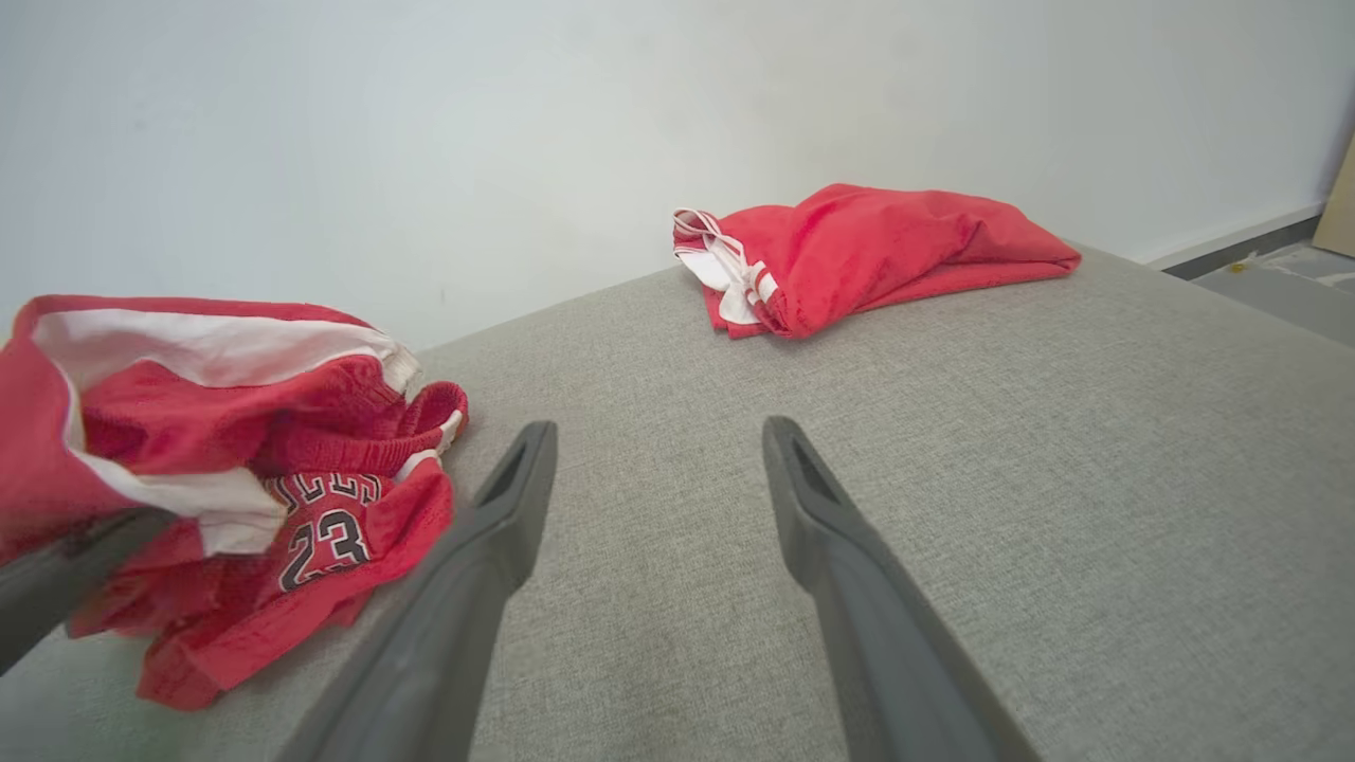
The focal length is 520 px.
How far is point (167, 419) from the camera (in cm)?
17.0
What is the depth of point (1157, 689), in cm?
12.6
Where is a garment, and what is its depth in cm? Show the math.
Pixel: (863, 250)
Edge pixels: (700, 279), (1038, 226)
Apparent size = sqrt((1038 - 700)^2 + (279 - 226)^2) = 342 px
Physical size ≈ 19.7 cm
Distance from the camera = focal length * physical size / apparent size = 520 * 19.7 / 342 = 30.0 cm
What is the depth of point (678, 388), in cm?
27.0
